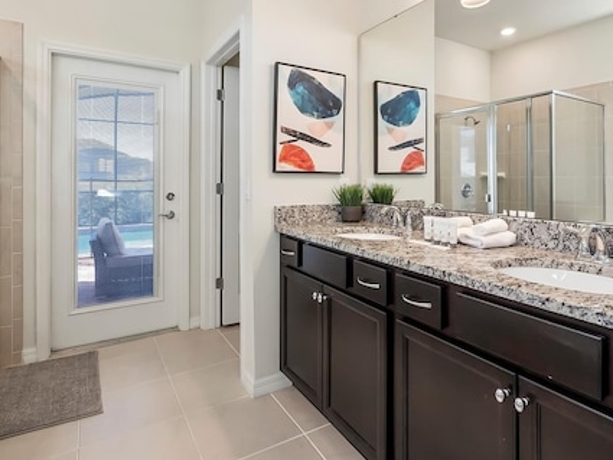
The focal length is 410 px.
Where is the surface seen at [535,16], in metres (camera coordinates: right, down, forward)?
(0.92, -0.85, 1.56)

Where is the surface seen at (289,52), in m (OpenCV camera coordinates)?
(-0.09, -0.95, 2.20)

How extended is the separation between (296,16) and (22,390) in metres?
2.51

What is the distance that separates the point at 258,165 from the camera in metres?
2.16

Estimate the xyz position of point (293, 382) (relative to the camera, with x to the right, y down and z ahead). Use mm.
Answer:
(-61, 794, 2149)

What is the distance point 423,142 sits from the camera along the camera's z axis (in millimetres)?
2170

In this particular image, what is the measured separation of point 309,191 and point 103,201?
61.4 inches

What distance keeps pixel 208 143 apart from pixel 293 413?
77.6 inches

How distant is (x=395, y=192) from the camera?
2345 millimetres

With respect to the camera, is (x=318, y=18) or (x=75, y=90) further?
(x=75, y=90)

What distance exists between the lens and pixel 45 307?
9.10 ft

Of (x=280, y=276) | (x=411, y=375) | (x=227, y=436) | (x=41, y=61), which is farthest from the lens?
(x=41, y=61)

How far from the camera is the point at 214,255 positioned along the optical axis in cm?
314

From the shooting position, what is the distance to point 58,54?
2745 mm

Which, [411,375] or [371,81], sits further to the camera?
[371,81]

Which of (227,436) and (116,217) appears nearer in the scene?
(227,436)

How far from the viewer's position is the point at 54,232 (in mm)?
2817

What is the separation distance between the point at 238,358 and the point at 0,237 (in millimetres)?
1617

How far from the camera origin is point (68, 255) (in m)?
2.88

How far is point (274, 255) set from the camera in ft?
7.37

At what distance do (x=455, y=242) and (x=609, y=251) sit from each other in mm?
512

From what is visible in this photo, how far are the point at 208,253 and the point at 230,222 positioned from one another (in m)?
0.28

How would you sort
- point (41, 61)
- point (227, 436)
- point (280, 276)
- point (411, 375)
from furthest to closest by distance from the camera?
point (41, 61), point (280, 276), point (227, 436), point (411, 375)
